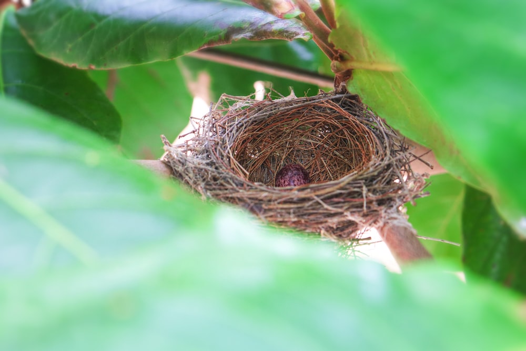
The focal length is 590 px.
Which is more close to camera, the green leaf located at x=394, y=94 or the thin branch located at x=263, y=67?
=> green leaf
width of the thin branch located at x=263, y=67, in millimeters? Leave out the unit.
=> 6
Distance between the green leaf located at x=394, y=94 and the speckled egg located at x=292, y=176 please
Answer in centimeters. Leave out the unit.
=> 9.6
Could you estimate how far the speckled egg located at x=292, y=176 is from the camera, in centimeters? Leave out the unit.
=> 30.7
